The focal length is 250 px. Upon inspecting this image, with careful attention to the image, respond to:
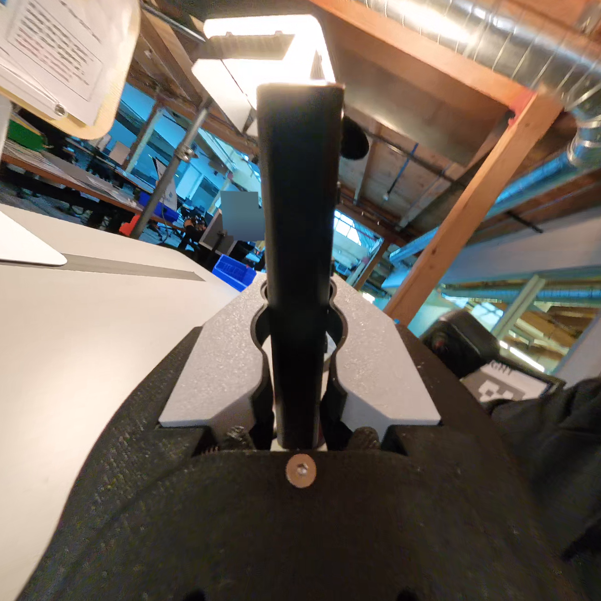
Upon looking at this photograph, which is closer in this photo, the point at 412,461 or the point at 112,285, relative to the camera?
the point at 412,461

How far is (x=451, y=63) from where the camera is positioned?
1.84 m

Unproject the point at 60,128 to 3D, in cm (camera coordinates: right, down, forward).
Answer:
(-31.4, -22.5, 33.0)

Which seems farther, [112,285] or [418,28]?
[418,28]

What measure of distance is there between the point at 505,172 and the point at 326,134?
2300 millimetres

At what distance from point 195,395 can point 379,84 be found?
2.82 m

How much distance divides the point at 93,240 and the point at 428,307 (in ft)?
17.29

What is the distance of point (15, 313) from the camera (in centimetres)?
20.8

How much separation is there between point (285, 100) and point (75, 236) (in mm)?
524

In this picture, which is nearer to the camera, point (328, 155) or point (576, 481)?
point (328, 155)

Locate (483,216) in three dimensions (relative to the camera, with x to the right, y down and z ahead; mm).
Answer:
(1266, -580, 1741)

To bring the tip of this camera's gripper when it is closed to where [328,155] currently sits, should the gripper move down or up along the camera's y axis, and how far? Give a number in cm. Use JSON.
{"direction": "up", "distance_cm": 2.4}

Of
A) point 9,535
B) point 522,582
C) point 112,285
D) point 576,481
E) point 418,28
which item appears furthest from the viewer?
point 418,28

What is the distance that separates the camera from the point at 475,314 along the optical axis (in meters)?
3.77

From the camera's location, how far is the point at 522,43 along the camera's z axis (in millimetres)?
1340

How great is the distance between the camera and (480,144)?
1.91 meters

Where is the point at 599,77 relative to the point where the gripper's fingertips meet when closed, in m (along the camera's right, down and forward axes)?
(1.518, -1.118, 1.127)

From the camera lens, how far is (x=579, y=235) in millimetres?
2517

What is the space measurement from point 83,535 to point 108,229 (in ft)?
9.26

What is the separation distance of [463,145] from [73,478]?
261.1cm

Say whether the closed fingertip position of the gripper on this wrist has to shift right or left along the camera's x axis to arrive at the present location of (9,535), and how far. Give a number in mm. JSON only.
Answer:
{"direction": "left", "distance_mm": 120}

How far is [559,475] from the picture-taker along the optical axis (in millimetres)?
271

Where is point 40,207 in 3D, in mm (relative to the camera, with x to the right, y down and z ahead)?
(-3124, -1121, 3026)

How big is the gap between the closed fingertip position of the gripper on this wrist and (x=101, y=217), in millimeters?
2574

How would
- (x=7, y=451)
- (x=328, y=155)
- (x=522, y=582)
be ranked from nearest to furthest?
(x=522, y=582) → (x=328, y=155) → (x=7, y=451)

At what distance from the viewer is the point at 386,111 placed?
2.08m

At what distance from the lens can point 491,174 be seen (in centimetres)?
171.6
